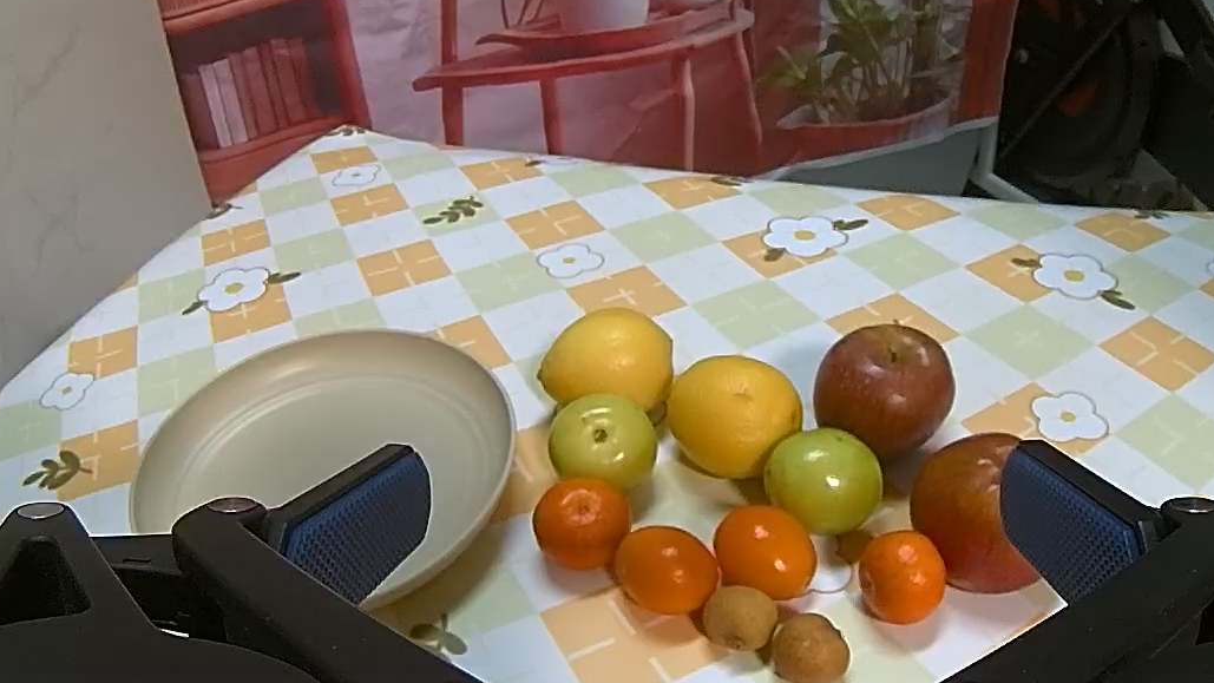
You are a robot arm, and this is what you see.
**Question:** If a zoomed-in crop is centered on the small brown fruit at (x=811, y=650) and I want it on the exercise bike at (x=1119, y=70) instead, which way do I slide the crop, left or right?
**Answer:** right

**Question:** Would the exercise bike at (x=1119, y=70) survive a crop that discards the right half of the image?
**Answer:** no

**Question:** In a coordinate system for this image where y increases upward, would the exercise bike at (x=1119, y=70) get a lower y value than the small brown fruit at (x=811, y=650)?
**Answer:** no

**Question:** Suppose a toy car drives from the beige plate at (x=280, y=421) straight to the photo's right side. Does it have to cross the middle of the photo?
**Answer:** yes

